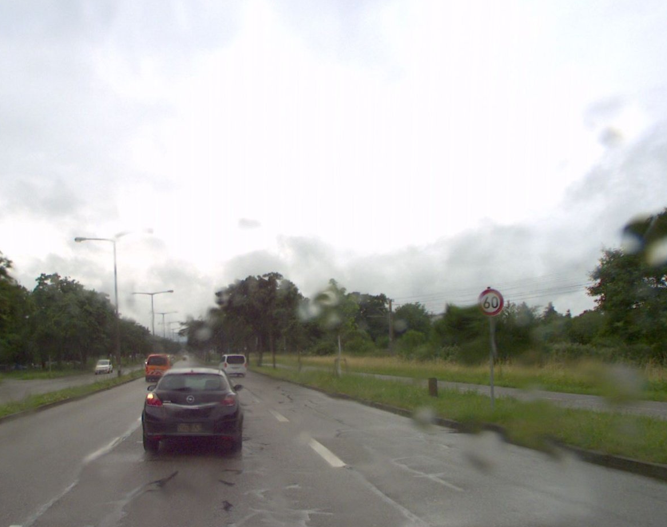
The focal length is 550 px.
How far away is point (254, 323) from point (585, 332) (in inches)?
1523

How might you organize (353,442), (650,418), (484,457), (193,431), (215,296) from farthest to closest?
(215,296) → (650,418) → (353,442) → (484,457) → (193,431)

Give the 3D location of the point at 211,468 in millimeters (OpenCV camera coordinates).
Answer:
(-1741, 2885, 7528)

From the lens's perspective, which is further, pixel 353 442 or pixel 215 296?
pixel 215 296

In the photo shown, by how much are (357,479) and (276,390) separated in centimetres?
1991

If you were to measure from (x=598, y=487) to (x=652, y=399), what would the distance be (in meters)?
10.9

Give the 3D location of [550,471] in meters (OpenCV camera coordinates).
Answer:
(2.83, 2.80, 8.05)

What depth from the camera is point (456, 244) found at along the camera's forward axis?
44.3ft

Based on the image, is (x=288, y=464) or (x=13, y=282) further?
(x=13, y=282)

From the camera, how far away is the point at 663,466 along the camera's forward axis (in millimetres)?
8312

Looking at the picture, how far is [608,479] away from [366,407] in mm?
10502

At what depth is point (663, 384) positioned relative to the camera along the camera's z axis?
19.1 metres

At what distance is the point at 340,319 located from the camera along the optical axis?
2962 centimetres

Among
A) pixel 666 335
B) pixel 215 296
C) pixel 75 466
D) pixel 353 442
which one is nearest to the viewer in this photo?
pixel 75 466

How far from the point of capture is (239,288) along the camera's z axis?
63.5 metres

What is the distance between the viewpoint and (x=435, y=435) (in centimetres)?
1156

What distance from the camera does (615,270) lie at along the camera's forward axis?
39.4 meters

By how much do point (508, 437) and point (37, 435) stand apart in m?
9.34

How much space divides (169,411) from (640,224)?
130 feet

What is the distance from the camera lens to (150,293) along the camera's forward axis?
69.2 meters

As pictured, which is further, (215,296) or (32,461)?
(215,296)

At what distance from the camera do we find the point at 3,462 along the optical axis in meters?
7.21

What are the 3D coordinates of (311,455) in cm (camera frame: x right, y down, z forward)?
(-36, 297, 861)
